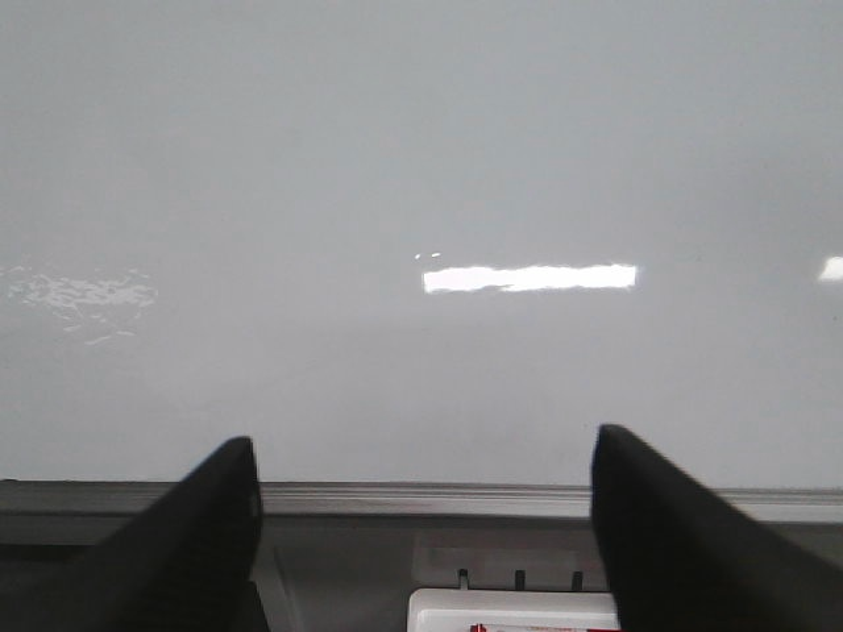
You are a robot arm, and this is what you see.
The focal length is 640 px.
(1) Do you know how far the fingertips are from the tray at pixel (x=513, y=608)? Reply in plain English.
Solution: approx 38.8 centimetres
